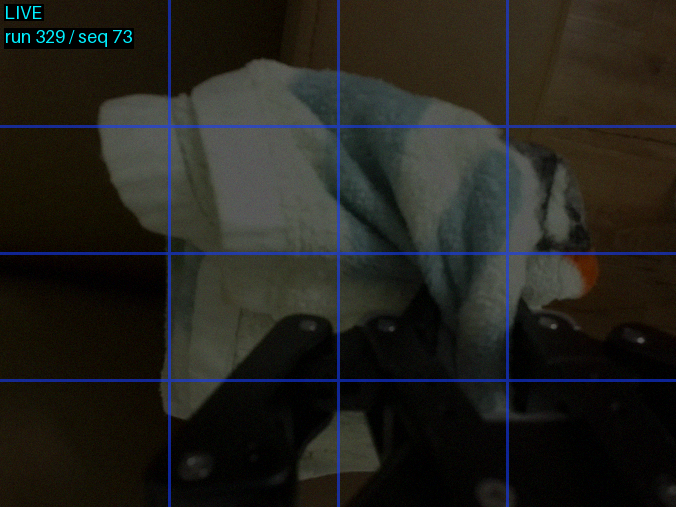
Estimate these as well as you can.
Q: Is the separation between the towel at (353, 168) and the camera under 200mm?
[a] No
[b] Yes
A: b
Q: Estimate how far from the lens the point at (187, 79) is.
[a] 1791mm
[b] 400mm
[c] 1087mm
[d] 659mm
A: b
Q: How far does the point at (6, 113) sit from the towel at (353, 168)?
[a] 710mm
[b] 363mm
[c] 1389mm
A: b
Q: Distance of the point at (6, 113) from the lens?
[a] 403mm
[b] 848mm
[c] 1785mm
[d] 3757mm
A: a
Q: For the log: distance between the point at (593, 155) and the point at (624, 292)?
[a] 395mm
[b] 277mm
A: b
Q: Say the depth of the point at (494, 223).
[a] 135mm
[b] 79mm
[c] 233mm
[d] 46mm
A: a
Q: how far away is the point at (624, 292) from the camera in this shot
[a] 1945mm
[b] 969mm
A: b
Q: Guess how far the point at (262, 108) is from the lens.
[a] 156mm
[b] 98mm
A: a
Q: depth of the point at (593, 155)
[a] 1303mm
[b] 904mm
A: b
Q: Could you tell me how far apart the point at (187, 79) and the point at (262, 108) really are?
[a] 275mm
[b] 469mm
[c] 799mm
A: a
